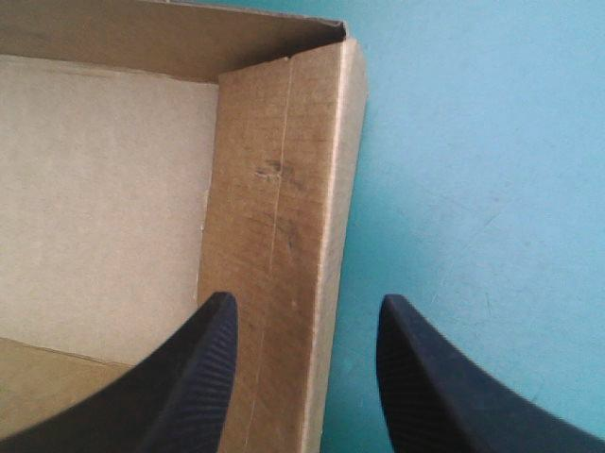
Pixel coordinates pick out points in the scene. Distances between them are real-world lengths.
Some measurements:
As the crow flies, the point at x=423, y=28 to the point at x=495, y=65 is 4.5 cm.
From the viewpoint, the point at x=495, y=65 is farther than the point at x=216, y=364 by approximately 15.9 cm.
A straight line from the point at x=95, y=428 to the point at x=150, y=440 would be 0.9 cm long.
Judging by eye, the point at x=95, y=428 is 6.3 cm from the camera.
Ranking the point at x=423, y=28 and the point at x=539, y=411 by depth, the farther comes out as the point at x=423, y=28.
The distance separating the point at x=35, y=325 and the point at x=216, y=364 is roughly 24.5 cm.
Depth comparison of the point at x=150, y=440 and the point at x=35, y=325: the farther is the point at x=35, y=325.
